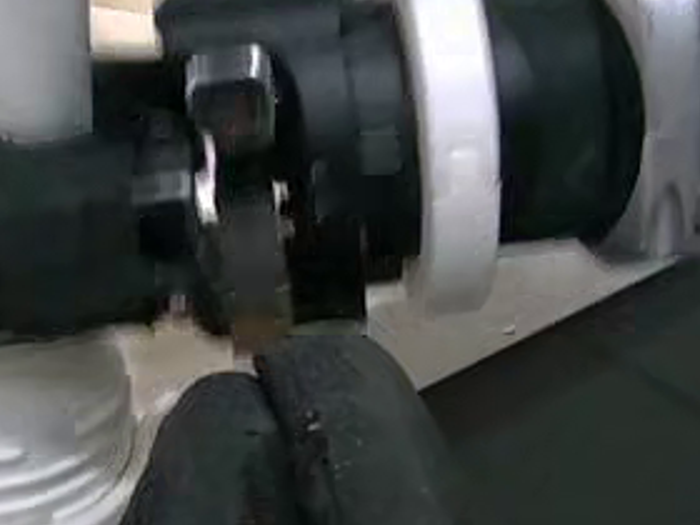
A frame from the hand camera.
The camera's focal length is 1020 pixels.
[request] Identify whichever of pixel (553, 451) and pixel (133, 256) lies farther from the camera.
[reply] Pixel (553, 451).
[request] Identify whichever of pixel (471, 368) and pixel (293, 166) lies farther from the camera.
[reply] Pixel (471, 368).
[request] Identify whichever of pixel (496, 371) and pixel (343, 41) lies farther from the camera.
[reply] Pixel (496, 371).
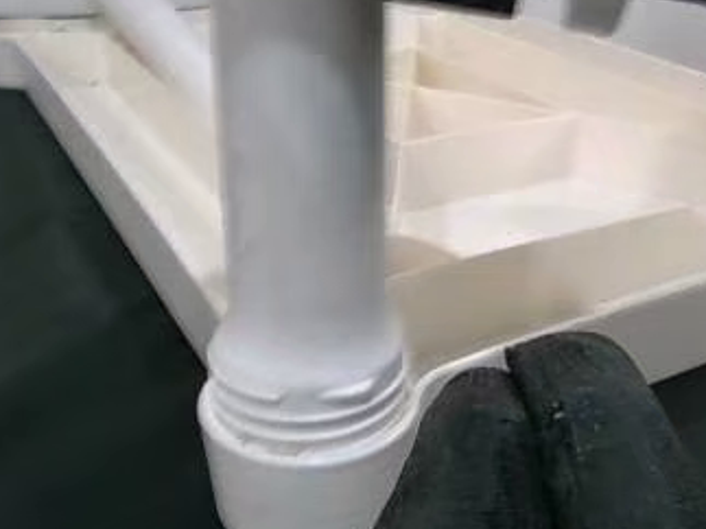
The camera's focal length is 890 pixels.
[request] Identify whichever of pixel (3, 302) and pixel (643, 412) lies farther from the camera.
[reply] Pixel (3, 302).
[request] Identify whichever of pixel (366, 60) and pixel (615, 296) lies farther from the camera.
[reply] Pixel (615, 296).
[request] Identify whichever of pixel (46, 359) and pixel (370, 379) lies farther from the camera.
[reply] Pixel (46, 359).
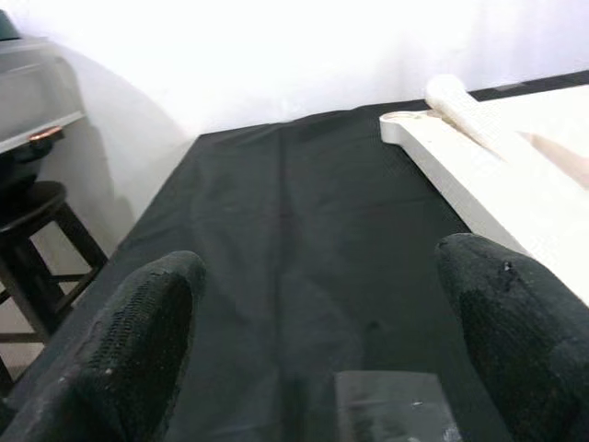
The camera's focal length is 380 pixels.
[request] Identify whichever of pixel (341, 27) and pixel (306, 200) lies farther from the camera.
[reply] Pixel (341, 27).
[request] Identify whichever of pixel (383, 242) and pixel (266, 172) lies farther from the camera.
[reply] Pixel (266, 172).
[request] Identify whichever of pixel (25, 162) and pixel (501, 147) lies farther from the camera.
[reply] Pixel (25, 162).
